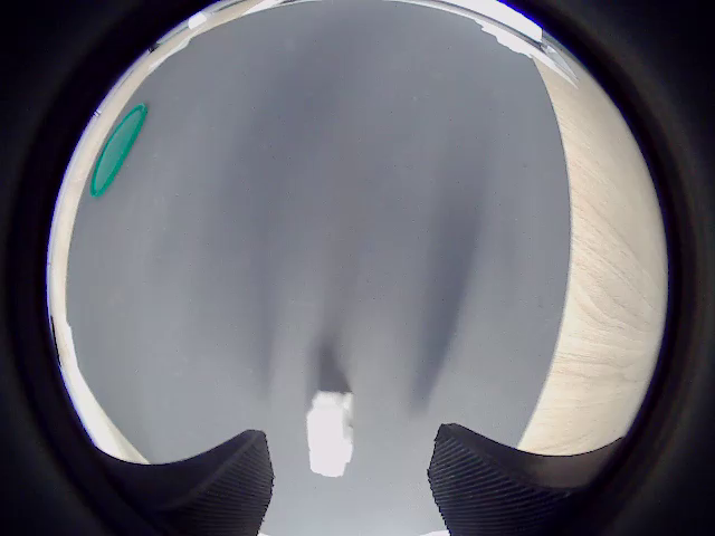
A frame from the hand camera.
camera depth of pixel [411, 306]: 4.0 in.
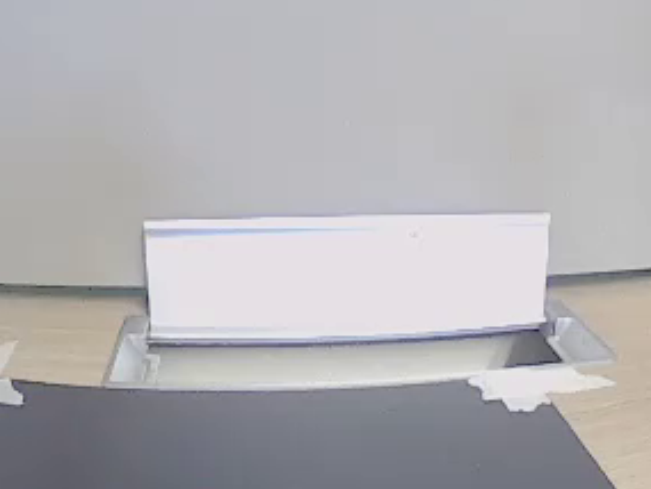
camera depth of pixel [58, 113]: 17.4 in.
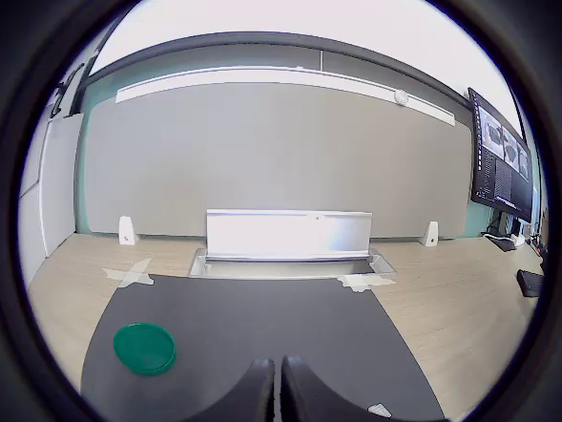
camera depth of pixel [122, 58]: 14.5 in.
